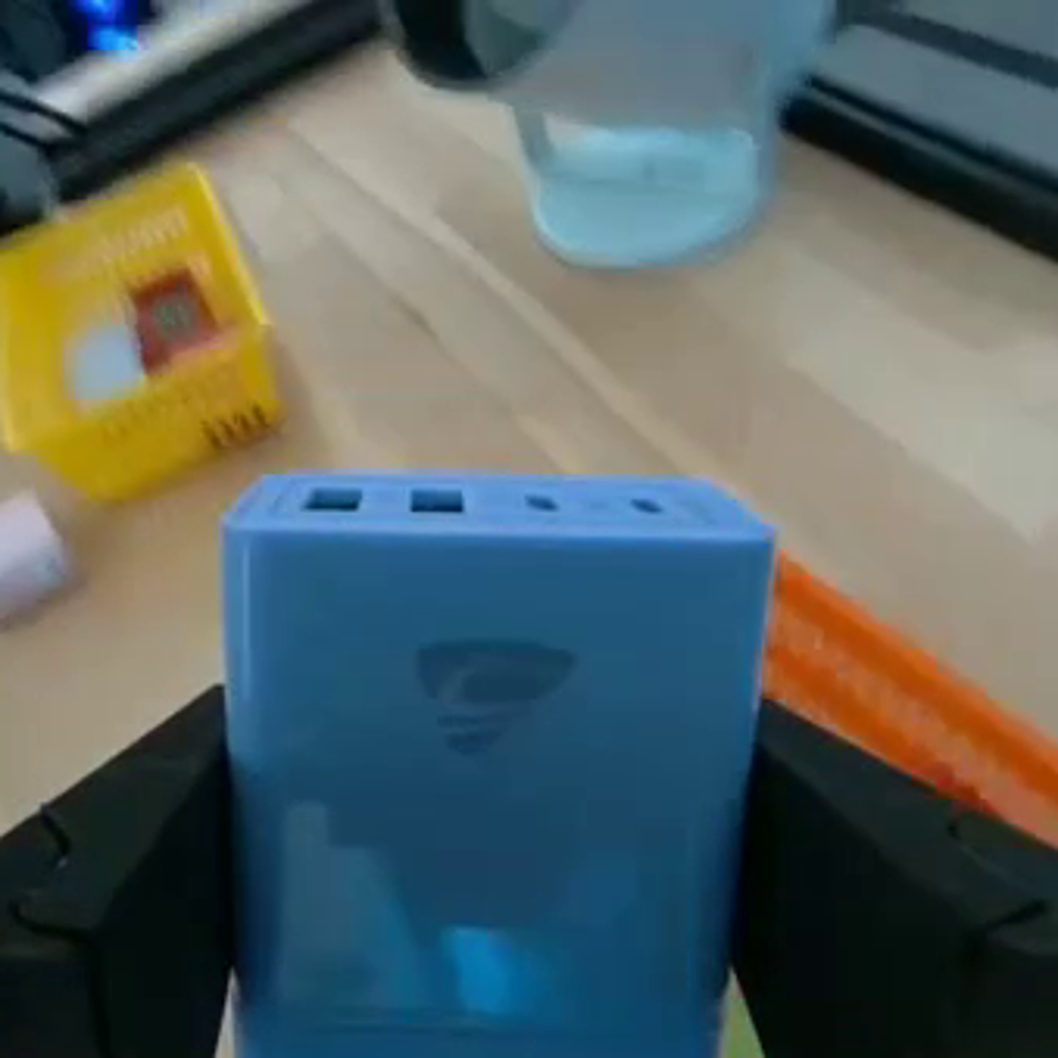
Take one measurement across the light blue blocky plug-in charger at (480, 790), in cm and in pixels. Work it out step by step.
Physical size ~ 4.2 cm
Opposite edges: (231, 783), (742, 798)
Size in the image = sqrt((742 - 231)**2 + (798 - 783)**2) = 511 px
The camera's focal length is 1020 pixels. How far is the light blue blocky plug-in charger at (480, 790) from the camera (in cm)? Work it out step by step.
Distance from the camera = focal length * physical size / size in the image = 1020 * 4.2 / 511 = 8.4 cm
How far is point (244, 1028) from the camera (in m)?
0.089
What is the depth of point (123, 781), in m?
0.080
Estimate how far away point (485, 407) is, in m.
0.406
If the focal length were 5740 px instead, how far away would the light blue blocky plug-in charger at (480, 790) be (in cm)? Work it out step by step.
Distance from the camera = focal length * physical size / size in the image = 5740 * 4.2 / 511 = 47.2 cm
